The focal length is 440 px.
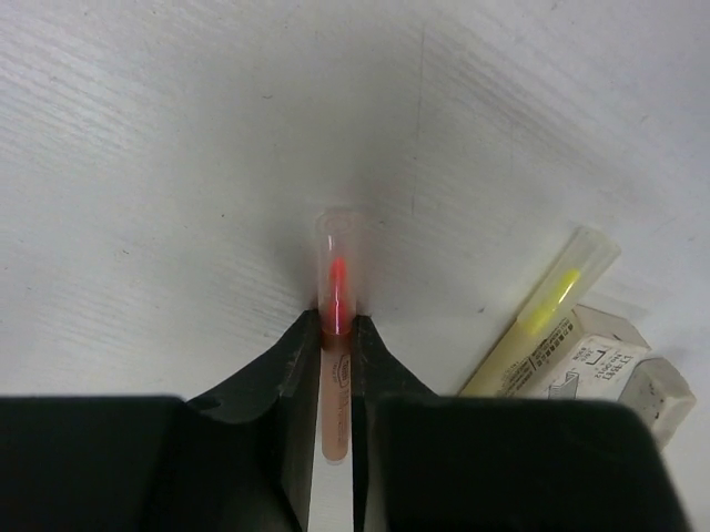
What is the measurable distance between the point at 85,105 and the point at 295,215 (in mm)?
57

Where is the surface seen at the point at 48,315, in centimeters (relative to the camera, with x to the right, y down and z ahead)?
(-9.6, 1.4, 13.7)

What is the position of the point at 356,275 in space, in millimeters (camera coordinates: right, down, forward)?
(2, 1, 137)

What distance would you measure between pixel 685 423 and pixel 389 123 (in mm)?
210

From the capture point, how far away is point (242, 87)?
10.2cm

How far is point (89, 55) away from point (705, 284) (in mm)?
200

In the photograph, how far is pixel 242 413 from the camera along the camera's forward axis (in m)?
0.065

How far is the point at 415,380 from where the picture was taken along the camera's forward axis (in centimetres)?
8.8

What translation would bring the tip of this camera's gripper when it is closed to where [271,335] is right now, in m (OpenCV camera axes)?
(-0.022, 0.005, 0.000)

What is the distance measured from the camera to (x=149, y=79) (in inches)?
3.89

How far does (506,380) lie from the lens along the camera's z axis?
164mm

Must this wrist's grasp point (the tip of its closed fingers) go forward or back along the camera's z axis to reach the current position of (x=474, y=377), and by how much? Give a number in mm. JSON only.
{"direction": "forward", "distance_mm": 21}

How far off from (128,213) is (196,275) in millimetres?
26

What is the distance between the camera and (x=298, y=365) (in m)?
0.096

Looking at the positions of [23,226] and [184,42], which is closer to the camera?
[184,42]

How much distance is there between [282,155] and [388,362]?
0.059 m

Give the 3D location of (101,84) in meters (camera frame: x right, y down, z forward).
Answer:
(-0.057, -0.043, 0.099)

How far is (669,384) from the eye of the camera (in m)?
0.165

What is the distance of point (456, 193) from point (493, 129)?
0.020 meters

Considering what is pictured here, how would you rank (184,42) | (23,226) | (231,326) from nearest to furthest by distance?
(184,42)
(23,226)
(231,326)

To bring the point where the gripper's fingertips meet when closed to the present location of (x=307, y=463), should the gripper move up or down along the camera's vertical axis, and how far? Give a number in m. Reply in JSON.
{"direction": "down", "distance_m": 0.032}

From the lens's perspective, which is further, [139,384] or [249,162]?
[139,384]

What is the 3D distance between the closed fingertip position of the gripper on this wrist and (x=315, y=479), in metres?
0.103

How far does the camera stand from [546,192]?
0.125 m

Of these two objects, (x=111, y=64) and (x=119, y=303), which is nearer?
(x=111, y=64)

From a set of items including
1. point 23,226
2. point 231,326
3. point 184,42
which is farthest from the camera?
point 231,326

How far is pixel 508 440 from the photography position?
32 millimetres
